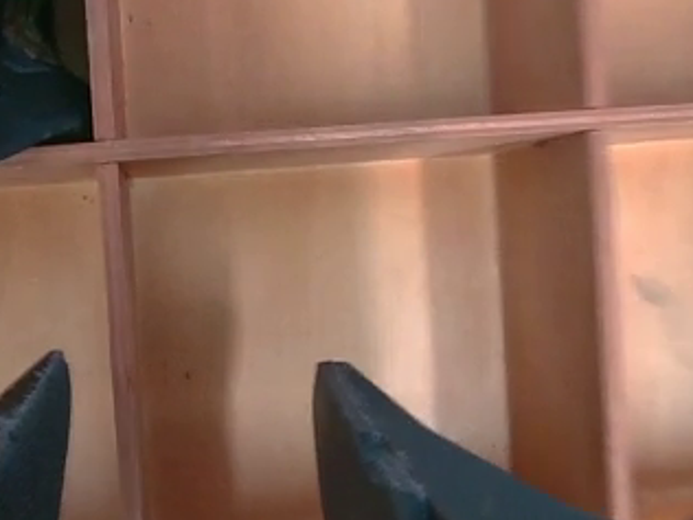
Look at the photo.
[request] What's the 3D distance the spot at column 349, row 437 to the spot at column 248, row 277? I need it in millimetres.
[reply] About 82 millimetres.
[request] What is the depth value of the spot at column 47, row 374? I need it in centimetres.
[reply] About 12.6 centimetres.
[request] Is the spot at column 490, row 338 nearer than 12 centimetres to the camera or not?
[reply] No.
